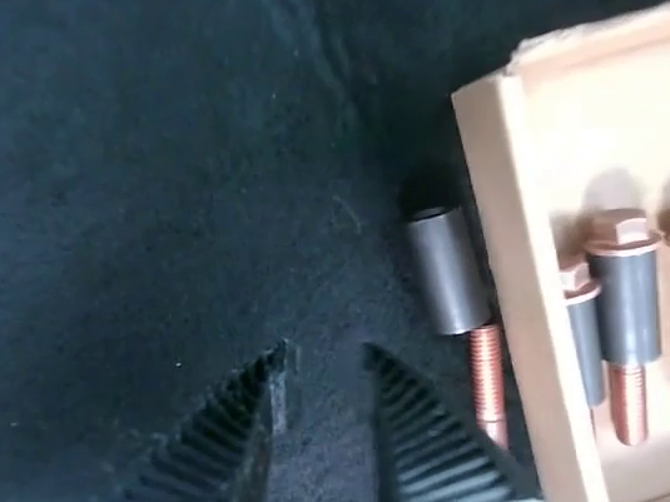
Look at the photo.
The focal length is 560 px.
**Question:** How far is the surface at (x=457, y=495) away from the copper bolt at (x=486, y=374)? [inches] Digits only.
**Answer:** 3.9

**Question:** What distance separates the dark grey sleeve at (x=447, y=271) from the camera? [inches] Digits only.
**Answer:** 6.4

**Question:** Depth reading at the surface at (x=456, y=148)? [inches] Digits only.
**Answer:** 6.7

